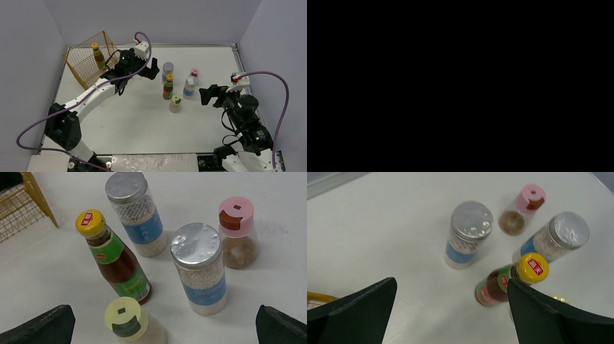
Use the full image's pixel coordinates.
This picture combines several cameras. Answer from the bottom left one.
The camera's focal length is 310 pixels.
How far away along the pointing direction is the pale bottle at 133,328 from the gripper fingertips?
Approximately 10.0 cm.
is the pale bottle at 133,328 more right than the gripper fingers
No.
